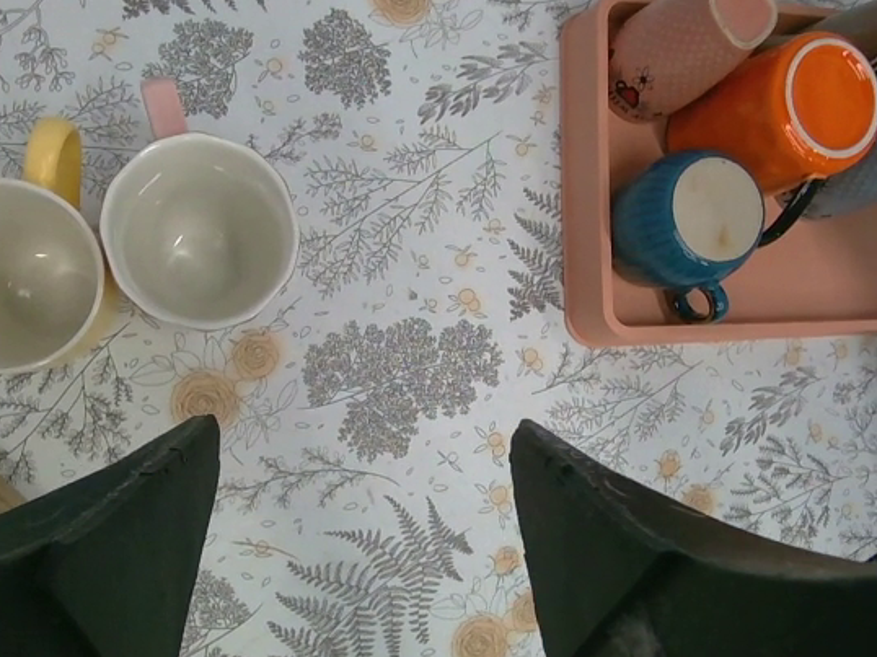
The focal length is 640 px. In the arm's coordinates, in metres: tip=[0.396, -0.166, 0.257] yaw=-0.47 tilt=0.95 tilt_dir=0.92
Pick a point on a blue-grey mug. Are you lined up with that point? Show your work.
Blue-grey mug: pixel (687, 224)
Spot straight below the gripper: (266, 408)
Error right in the image: about 0.229 m
Error up in the image: about 0.110 m
Image right, in the arm's axes = (cos(yaw), sin(yaw)) = (cos(-0.47), sin(-0.47)) = (0.892, -0.453)
Image up, in the arm's axes = (-sin(yaw), cos(yaw)) = (0.453, 0.892)
Move = error right * image right + error up * image up = 0.229 * (0.892, -0.453) + 0.110 * (0.453, 0.892) = (0.254, -0.006) m
New position = tip + move = (0.396, -0.166) + (0.254, -0.006) = (0.650, -0.172) m
Distance to move = sqrt(0.254^2 + (-0.006)^2) = 0.254 m
Lined up (within 0.02 m)? 0.254 >= 0.02, so no
